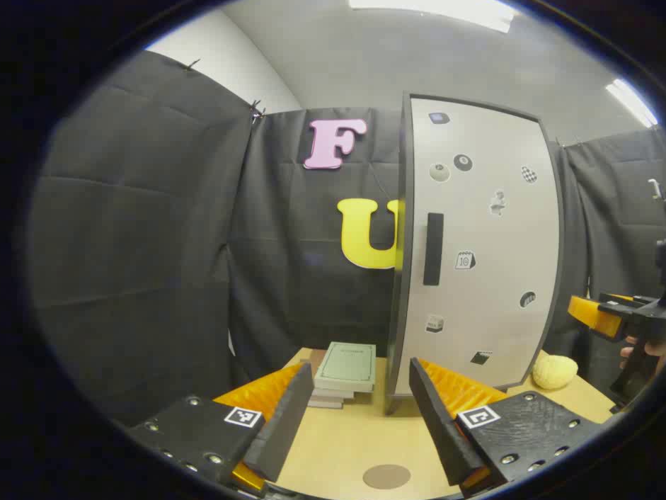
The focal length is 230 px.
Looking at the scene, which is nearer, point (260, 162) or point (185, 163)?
point (185, 163)

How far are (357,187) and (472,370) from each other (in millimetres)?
872

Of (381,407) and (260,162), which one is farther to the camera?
(260,162)

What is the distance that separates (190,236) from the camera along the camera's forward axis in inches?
30.15

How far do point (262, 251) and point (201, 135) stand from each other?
0.67m

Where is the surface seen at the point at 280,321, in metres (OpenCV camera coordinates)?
(-0.241, 0.361, 0.948)

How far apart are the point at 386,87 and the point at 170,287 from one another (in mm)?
2616

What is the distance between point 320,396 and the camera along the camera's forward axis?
545mm

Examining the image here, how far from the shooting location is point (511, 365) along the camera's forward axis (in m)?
0.36

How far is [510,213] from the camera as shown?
0.36 meters

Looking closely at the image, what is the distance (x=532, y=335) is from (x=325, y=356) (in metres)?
0.64

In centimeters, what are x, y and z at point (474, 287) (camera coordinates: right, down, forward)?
(28.6, 8.9, 38.9)

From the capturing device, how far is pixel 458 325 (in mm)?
398

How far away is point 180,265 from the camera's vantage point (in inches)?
28.29

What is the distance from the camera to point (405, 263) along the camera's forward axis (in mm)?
425

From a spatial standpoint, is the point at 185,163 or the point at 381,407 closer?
the point at 381,407

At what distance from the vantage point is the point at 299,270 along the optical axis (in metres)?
0.94
